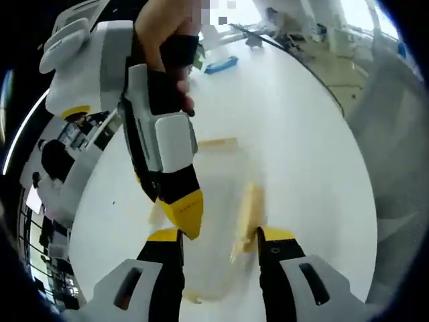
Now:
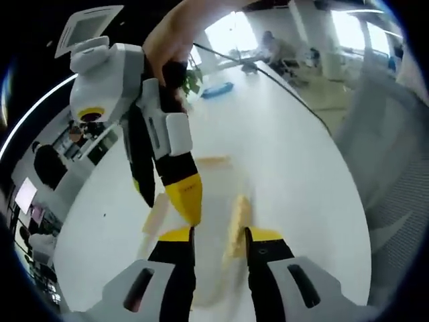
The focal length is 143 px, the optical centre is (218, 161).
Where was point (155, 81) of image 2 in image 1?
[142, 69]
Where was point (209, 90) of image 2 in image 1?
[212, 66]
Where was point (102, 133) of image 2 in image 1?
[107, 118]
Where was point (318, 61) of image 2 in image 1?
[325, 36]
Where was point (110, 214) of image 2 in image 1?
[119, 202]
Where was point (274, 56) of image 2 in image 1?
[279, 29]
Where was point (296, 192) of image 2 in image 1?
[307, 180]
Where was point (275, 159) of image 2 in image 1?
[285, 142]
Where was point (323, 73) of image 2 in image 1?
[331, 49]
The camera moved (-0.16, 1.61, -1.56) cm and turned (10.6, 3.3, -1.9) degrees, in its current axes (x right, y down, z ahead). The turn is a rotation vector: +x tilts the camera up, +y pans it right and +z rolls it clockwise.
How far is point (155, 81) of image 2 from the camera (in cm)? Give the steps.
Same point in image 1: (142, 69)
Lens distortion: too large to triangulate
Estimated depth: about 9.2 cm
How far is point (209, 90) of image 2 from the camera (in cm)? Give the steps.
Same point in image 1: (212, 66)
Lens distortion: too large to triangulate
Estimated depth: about 69.4 cm
